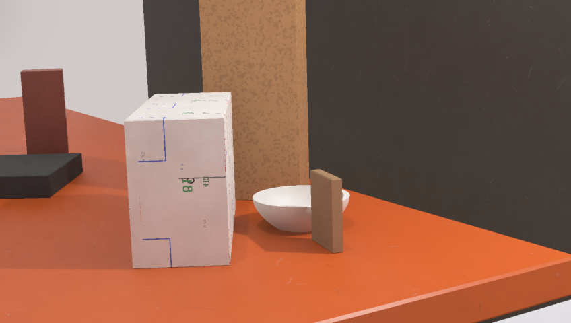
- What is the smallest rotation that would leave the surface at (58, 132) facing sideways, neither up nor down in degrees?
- 0 deg
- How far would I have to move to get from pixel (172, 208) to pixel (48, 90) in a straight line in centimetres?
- 45 centimetres
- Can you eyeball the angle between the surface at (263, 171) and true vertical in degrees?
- 0 deg
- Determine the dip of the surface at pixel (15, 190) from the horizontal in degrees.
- 90 deg
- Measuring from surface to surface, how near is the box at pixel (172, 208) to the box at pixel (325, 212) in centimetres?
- 6 centimetres
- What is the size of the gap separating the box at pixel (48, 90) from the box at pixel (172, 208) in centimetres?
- 26 centimetres
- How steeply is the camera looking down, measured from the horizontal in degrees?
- 10 deg
